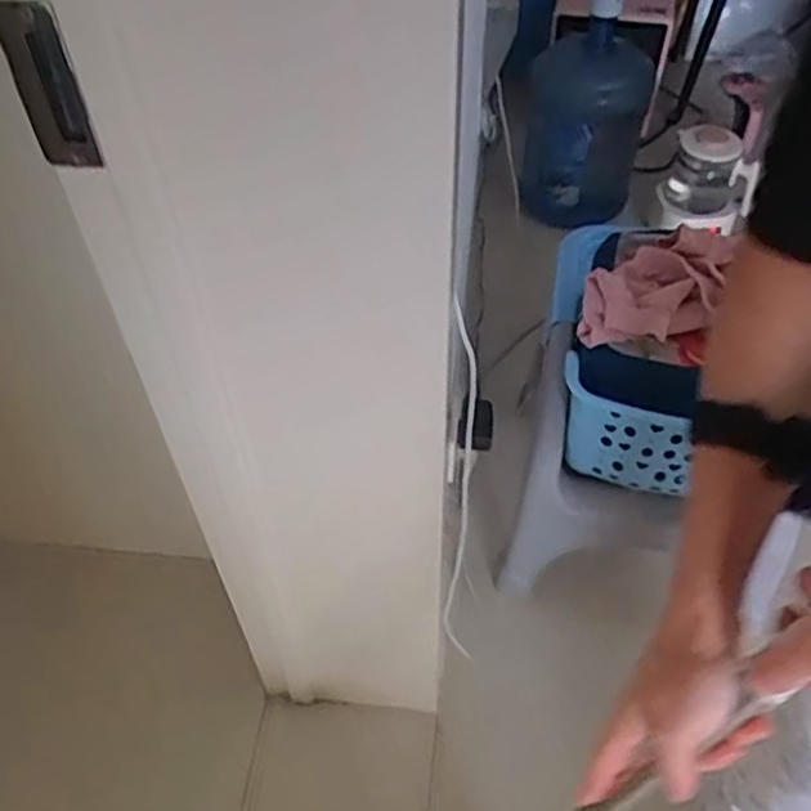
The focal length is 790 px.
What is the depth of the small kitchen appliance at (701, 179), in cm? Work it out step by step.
Endpoints: (710, 123), (710, 230)
Actual span ≈ 23.2 cm
Span in the image = 230 − 123 = 107 px
Distance = focal length × actual span / span in the image = 790 × 23.2 / 107 = 171.3 cm
